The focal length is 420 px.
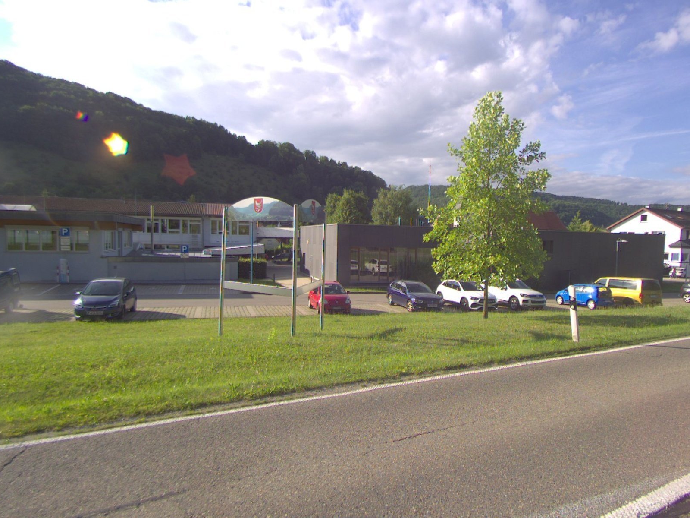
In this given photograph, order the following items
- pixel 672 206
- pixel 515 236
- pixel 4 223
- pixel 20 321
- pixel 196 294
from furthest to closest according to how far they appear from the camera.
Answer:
pixel 672 206, pixel 4 223, pixel 196 294, pixel 20 321, pixel 515 236

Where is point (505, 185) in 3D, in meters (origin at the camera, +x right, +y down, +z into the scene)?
(5.66, -2.47, 14.79)

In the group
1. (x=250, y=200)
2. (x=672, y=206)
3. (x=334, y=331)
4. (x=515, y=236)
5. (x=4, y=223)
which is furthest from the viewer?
(x=672, y=206)

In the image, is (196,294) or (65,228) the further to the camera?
(65,228)

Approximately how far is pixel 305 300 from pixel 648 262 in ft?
133

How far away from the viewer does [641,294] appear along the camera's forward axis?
84.6 ft

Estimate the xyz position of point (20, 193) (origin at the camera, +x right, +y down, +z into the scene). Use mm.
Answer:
(-38255, -7473, 51431)

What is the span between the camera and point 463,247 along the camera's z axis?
15.4 m

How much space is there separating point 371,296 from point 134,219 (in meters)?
25.1

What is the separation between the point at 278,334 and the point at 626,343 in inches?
280

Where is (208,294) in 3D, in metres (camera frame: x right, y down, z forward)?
(-8.41, 2.10, 26.43)

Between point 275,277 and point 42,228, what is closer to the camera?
point 42,228

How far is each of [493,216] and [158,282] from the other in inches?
968

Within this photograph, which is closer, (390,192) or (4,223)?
(4,223)

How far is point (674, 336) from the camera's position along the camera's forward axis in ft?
27.5

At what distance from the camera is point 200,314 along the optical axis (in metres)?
18.4

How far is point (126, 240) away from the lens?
42.4 meters

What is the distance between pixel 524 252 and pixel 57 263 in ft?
101

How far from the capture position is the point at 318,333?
10.3 m

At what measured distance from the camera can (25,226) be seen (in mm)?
30041

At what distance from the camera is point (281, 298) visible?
24.9m

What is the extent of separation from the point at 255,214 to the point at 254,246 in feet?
114

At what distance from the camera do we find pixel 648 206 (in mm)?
67135
